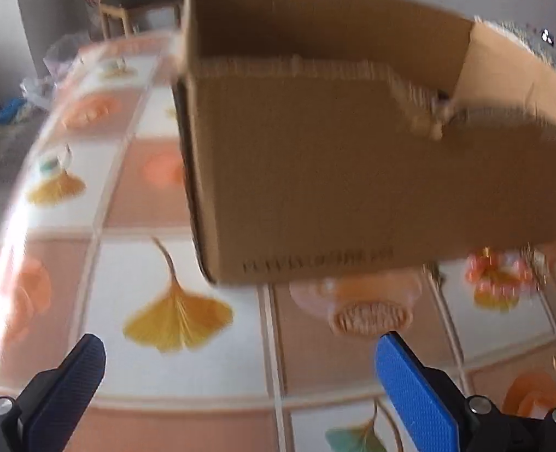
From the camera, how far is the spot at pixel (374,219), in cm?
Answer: 14.1
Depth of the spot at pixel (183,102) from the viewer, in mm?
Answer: 87
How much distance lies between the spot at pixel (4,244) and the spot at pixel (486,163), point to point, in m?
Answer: 0.275
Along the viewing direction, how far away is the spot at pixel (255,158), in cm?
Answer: 10.6
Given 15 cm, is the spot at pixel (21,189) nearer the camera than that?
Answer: No
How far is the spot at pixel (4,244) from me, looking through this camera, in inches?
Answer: 6.6
